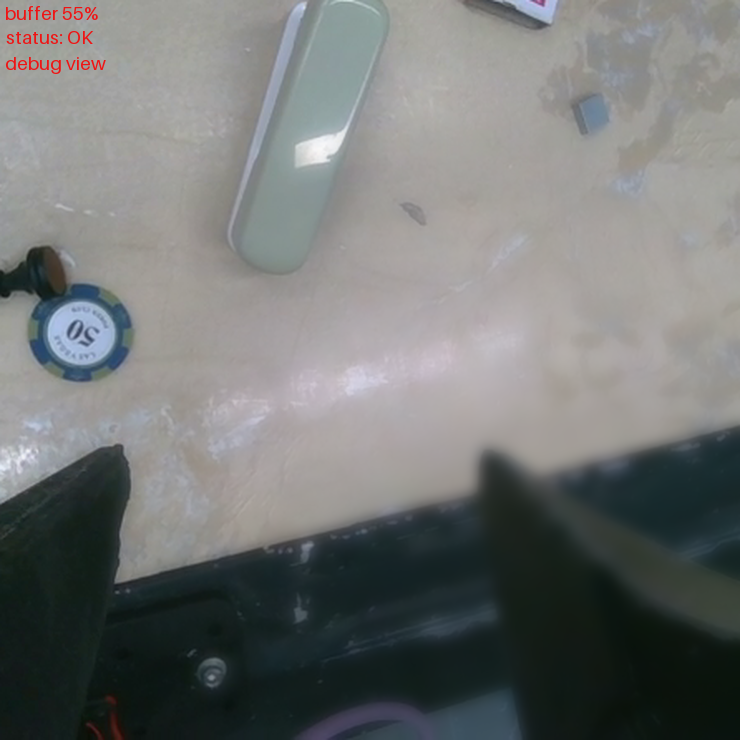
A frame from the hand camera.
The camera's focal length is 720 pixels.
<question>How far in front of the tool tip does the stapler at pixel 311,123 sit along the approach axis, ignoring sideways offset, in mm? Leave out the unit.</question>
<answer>144</answer>
